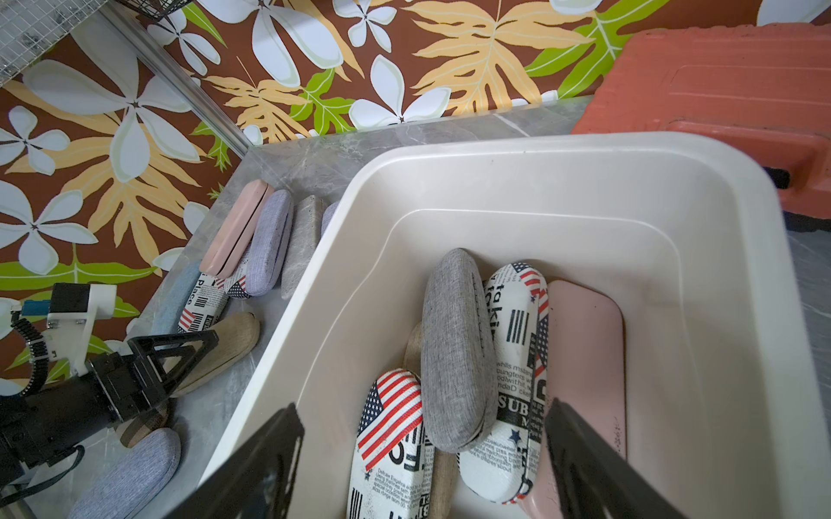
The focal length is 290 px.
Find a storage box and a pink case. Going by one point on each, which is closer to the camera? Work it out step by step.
Storage box: pixel (647, 217), depth ≈ 17.6 cm
Pink case: pixel (226, 249), depth ≈ 44.2 cm
Comparison: 17.6 < 44.2
Closer to the camera: storage box
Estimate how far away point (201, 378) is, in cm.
39.8
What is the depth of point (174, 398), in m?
0.420
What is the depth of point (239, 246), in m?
0.455
